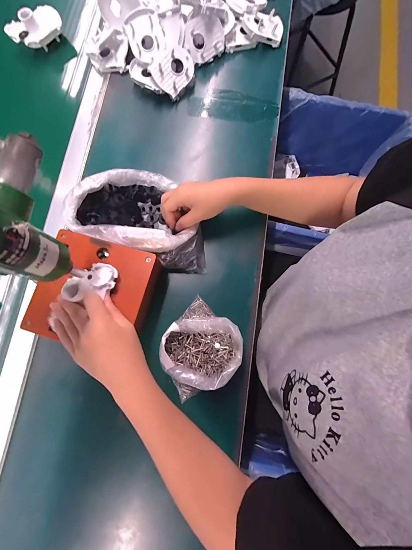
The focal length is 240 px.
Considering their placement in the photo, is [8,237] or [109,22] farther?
[109,22]

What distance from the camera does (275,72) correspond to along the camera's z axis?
1.610ft

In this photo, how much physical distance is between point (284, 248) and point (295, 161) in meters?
0.399

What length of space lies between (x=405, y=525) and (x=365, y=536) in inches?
1.16

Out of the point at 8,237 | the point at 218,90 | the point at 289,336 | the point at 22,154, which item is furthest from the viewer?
the point at 218,90

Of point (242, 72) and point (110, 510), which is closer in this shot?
point (110, 510)

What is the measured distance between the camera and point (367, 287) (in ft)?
0.759

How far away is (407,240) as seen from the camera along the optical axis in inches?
8.29

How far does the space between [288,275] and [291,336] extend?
0.086 metres

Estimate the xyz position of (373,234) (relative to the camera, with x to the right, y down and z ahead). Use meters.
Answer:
(0.169, -0.041, 0.244)

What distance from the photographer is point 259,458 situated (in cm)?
48.6

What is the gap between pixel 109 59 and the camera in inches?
18.52

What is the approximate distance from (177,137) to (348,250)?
0.389 m

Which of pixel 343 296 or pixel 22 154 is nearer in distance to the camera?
pixel 22 154

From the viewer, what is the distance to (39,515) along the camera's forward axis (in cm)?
34.0

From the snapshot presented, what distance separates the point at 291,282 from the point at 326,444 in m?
0.182

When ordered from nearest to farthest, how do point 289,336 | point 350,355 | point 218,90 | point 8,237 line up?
point 8,237 < point 350,355 < point 289,336 < point 218,90

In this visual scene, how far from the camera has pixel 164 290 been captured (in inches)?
16.11

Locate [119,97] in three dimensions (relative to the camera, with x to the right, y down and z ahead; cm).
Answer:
(-17.2, -35.1, 47.9)

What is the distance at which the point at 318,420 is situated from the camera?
0.240 m

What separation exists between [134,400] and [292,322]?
0.733 feet

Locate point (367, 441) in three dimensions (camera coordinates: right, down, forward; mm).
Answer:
(136, 140, 204)

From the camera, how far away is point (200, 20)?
0.446 m
